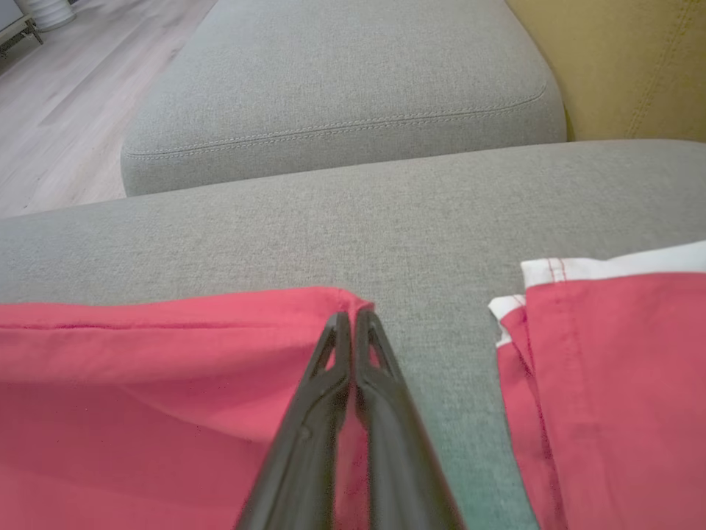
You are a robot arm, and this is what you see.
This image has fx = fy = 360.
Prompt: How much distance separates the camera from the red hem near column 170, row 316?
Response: Maybe 13.6 cm.

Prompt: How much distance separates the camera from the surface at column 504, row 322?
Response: Maybe 16.4 cm.

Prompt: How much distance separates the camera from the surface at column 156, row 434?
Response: Maybe 14.5 cm.

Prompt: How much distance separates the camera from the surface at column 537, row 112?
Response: Maybe 39.9 cm.

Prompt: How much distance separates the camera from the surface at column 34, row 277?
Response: Maybe 24.4 cm.

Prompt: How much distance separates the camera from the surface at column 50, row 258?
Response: Maybe 25.8 cm.

